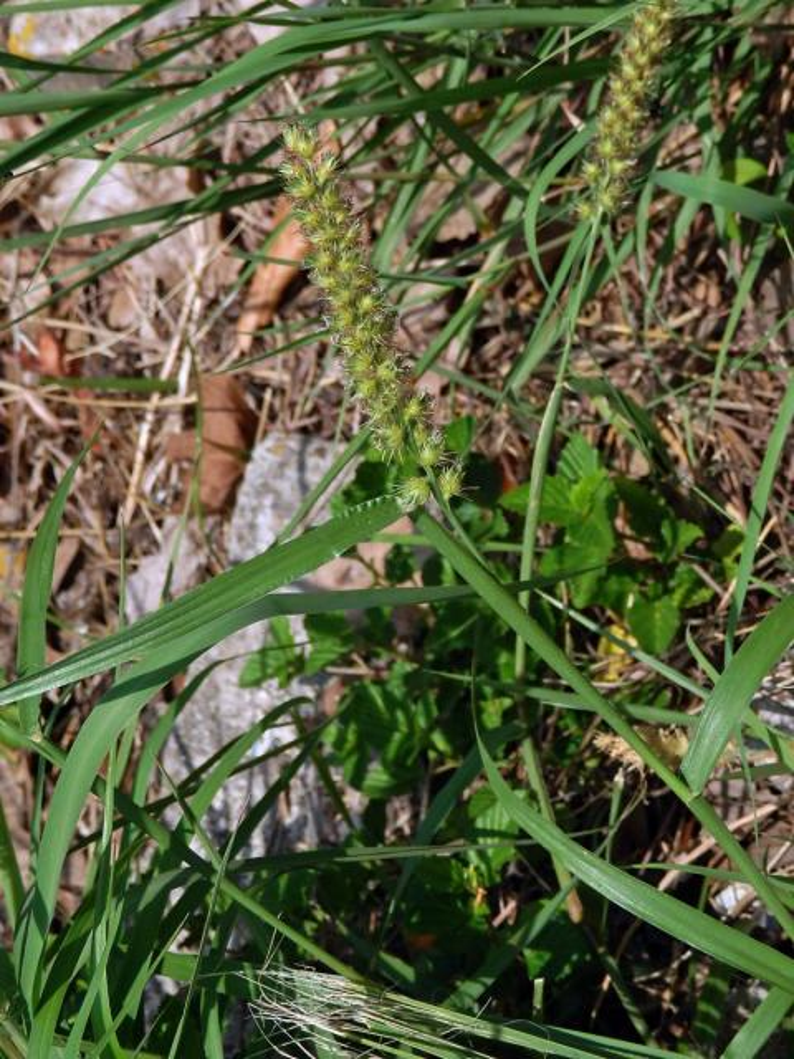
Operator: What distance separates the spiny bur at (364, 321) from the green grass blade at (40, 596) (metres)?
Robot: 0.088 m
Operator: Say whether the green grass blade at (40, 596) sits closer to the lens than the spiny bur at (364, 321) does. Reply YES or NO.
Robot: NO
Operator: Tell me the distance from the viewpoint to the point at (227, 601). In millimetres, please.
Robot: 309 mm
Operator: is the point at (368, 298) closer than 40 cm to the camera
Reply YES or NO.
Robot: YES
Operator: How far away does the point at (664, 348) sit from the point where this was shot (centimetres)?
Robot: 49.0 cm
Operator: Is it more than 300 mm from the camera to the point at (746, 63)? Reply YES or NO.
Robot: YES
